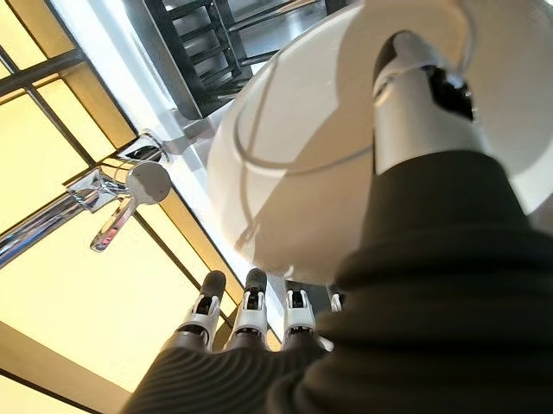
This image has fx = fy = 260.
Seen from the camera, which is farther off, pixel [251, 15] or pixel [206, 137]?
Pixel [206, 137] is further away.
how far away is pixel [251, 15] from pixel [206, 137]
Close to 4.9 inches.
